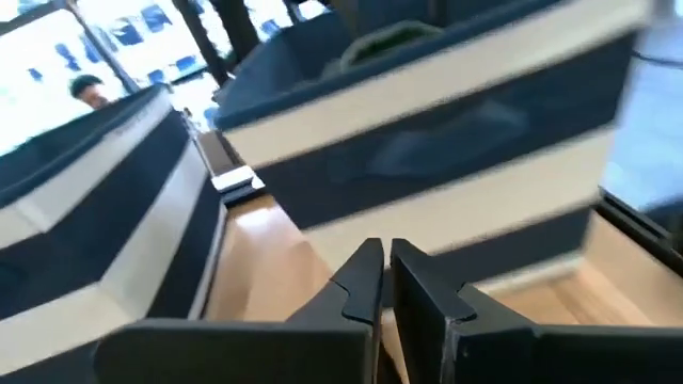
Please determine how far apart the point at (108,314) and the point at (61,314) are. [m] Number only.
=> 0.039
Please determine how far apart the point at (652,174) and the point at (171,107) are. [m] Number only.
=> 2.086
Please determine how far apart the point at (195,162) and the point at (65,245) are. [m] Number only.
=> 0.323
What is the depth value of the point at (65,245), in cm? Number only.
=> 29.1
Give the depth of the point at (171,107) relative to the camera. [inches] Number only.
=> 22.0
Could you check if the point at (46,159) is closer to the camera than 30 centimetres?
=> No
